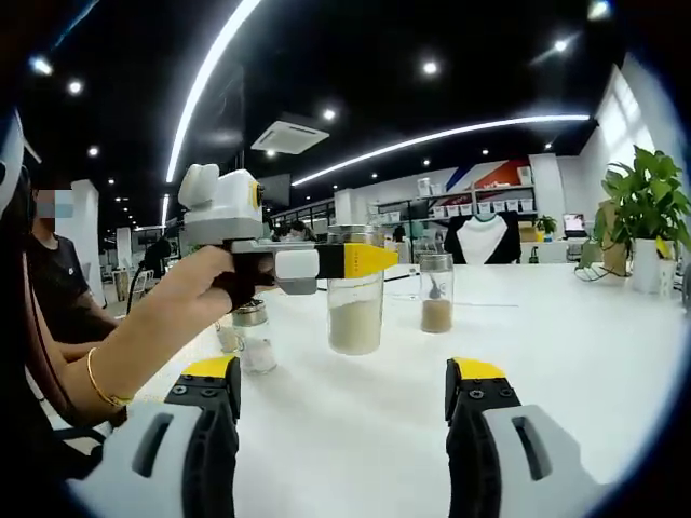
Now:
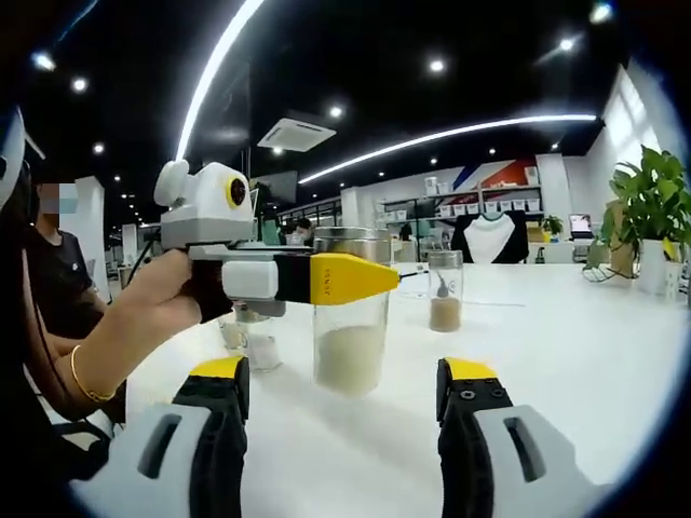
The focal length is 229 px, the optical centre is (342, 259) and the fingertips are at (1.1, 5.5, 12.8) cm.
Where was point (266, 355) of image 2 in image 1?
[261, 358]
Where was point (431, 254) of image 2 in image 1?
[423, 257]
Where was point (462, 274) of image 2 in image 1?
[453, 276]
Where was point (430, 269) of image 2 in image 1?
[421, 271]
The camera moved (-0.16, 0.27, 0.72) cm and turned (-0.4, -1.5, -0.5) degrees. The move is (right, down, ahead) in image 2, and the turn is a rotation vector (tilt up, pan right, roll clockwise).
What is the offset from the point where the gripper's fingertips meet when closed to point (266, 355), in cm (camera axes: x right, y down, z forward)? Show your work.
Match in image 1: (261, 358)
Lens distortion: too large to triangulate
Depth by eye ≈ 24.1 cm
Right of the camera ≈ -9.0 cm
Down from the camera ≈ 11.4 cm
Offset = (right, down, depth) - fingertips = (-9.0, 11.4, 24.1) - (1.1, 5.5, 12.8) = (-10.1, 5.9, 11.3) cm
Would the fingertips close on that exact spot? no
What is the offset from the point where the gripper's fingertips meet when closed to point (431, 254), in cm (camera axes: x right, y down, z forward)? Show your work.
Match in image 1: (423, 257)
Lens distortion: small
Corrected for the turn = (423, 257) rotated by (0.4, 1.5, 0.5) degrees = (430, 256)
Disparity in y = 256 - 254 = 2 px, too small to triangulate
Depth by eye ≈ 32.7 cm
Right of the camera ≈ 13.3 cm
Down from the camera ≈ -0.7 cm
Offset = (right, down, depth) - fingertips = (13.3, -0.7, 32.7) - (1.1, 5.5, 12.8) = (12.2, -6.2, 19.9) cm
Would the fingertips close on that exact spot? no
